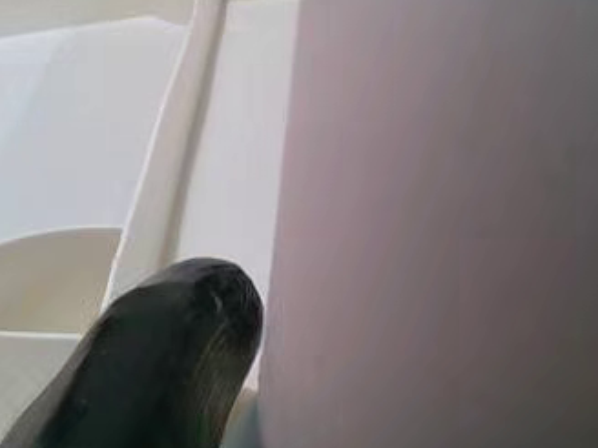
Question: Looking at this photo, is the spot at (268, 445) farther from the camera than the spot at (59, 112)? Format: JSON
Answer: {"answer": false}

Question: Looking at this photo, is the spot at (201, 270) farther from the camera than the spot at (113, 71)? Format: JSON
Answer: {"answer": false}

Question: Looking at this photo, is the spot at (10, 73) farther from the camera than the spot at (536, 195)? Format: JSON
Answer: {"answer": true}

Question: Tell me the distance between the spot at (591, 81) and the spot at (10, 73). [metres] Format: JSON
Answer: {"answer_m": 0.274}

